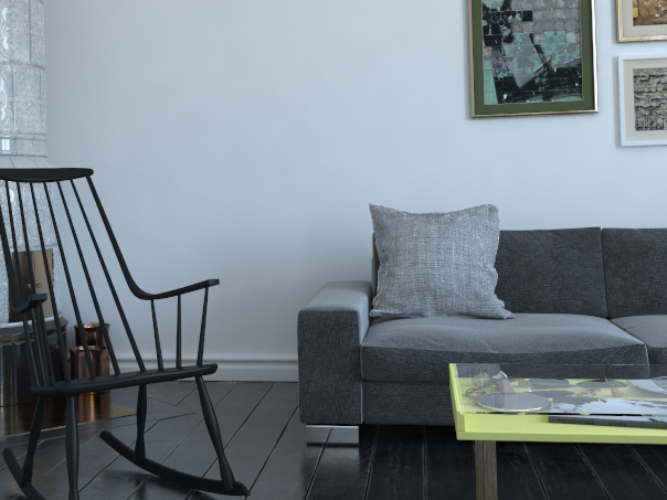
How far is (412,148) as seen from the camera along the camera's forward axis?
4.56m

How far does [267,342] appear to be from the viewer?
4680 millimetres

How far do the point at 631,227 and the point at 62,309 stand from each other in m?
2.71

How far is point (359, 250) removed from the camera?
182 inches

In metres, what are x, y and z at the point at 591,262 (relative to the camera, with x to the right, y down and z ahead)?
(1.06, 0.04, 4.13)

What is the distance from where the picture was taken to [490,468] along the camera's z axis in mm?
2332

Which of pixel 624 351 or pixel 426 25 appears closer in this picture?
pixel 624 351

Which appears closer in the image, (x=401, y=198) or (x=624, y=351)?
(x=624, y=351)

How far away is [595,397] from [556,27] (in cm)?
588

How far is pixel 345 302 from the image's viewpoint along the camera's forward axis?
142 inches

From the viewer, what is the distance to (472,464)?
129 inches

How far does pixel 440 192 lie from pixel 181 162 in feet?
4.07

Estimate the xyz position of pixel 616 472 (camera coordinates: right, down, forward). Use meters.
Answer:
(0.87, 0.69, 3.19)

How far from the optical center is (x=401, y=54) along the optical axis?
179 inches

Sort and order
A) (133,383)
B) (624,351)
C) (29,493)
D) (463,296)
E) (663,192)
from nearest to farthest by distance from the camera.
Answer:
(133,383) < (29,493) < (624,351) < (463,296) < (663,192)

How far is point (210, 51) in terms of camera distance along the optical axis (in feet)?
15.1

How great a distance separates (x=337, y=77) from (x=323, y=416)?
1.76 meters

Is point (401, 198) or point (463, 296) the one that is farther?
point (401, 198)

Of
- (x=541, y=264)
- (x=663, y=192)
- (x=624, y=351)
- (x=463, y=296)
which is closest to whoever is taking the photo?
(x=624, y=351)

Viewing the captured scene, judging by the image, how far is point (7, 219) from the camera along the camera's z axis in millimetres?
4151

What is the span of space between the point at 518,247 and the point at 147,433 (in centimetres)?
169

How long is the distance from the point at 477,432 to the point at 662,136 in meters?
2.63

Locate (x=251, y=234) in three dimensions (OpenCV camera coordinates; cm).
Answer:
(-40, -8, 465)
